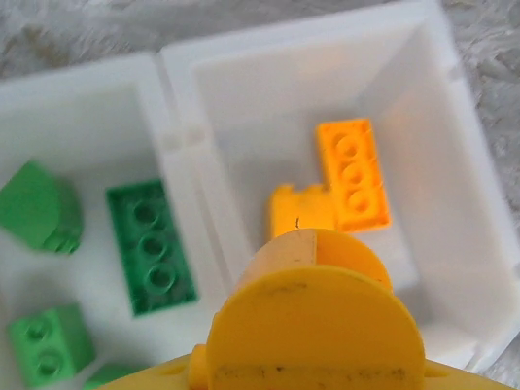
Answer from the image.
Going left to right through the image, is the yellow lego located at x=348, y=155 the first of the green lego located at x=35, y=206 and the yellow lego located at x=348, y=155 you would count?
no
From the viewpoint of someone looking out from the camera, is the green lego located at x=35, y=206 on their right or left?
left
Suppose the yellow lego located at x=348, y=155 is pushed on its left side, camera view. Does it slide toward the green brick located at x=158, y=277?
no
